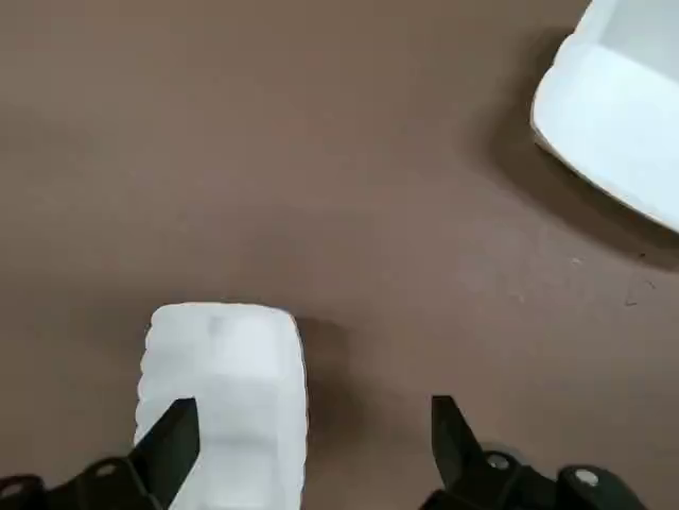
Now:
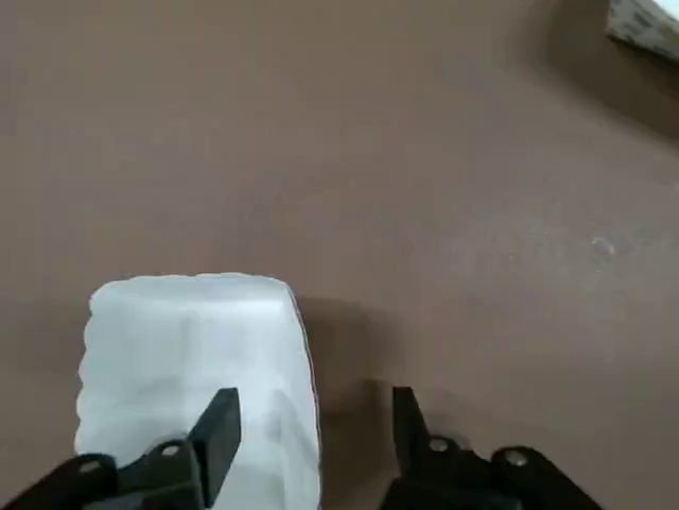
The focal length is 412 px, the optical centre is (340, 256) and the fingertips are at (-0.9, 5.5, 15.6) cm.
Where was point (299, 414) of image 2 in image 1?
[293, 405]
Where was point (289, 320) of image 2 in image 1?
[292, 337]
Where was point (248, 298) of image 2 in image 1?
[265, 322]
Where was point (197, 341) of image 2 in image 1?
[228, 347]
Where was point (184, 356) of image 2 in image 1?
[218, 356]
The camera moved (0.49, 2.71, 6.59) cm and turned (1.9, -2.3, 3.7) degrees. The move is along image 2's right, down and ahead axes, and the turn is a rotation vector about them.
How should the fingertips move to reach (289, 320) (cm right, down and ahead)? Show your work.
Same point in image 1: (292, 337)
Lens distortion: small
Without the rotation = (292, 337) rotated by (-1.9, 2.3, -3.7) degrees = (314, 353)
Shift in y = 353 - 320 = 33 px
Pixels from centre = 353 - 256 = 97 px
Depth = (focal length × move down - pixels from centre × move ahead) / shift = (412 × 2.71 - 97 × 6.59) / 33 = (1116.52 - 639.23) / 33 = 477.29 / 33 = 14.5 cm
Right of the camera = (x - centre x) × depth / focal length = (289 - 340) × 14.5 / 412 = -1.8 cm
Down from the camera = (y - centre y) × depth / focal length = (320 - 256) × 14.5 / 412 = 2.3 cm
From the fingertips = (right, down, depth) - fingertips = (-1.8, 2.3, 14.5) - (-0.9, 5.5, 15.6) = (-0.9, -3.2, -1.1) cm
Between the fingers? no
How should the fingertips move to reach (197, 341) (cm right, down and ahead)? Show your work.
Same point in image 1: (228, 347)
Lens distortion: small
Without the rotation = (228, 347) rotated by (-1.9, 2.3, -3.7) degrees = (251, 367)
Shift in x = 251 - 197 = 54 px
Pixels from centre = 251 - 340 = -89 px
Depth = (focal length × move right - pixels from centre × move ahead) / shift = (412 × 0.49 - (-89) × 6.59) / 54 = (201.88 - (-586.51)) / 54 = 788.39 / 54 = 14.6 cm
Right of the camera = (x - centre x) × depth / focal length = (197 - 340) × 14.6 / 412 = -5.1 cm
Down from the camera = (y - centre y) × depth / focal length = (341 - 256) × 14.6 / 412 = 3.0 cm
From the fingertips = (right, down, depth) - fingertips = (-5.1, 3.0, 14.6) - (-0.9, 5.5, 15.6) = (-4.2, -2.5, -1.0) cm
Between the fingers? no
